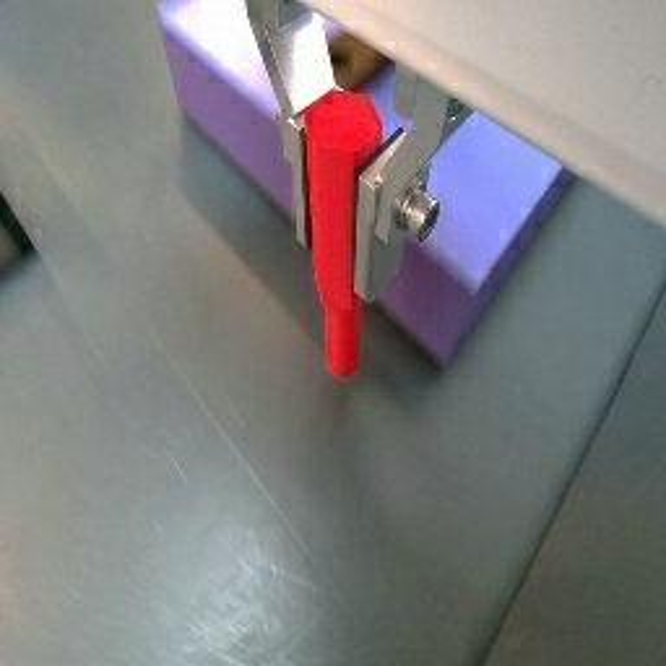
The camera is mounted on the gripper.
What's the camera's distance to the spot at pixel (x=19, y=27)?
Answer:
Approximately 0.335 meters
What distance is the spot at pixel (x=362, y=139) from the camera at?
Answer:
Approximately 0.120 meters
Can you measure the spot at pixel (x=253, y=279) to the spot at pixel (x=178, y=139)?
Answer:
Approximately 0.111 meters
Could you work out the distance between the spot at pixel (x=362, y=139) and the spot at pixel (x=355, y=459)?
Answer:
Approximately 0.114 meters
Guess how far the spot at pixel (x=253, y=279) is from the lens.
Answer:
Approximately 0.234 meters
